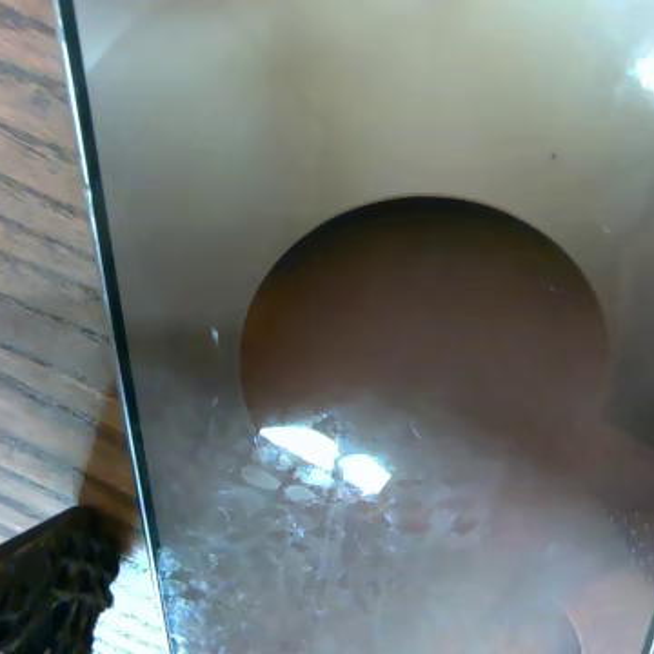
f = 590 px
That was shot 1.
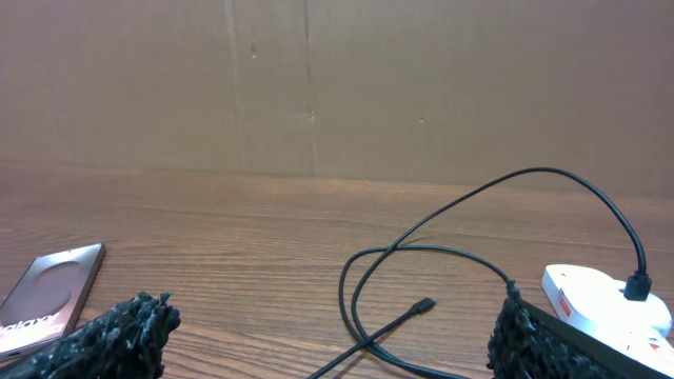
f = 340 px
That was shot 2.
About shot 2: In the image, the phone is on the left.
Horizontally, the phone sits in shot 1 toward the right.
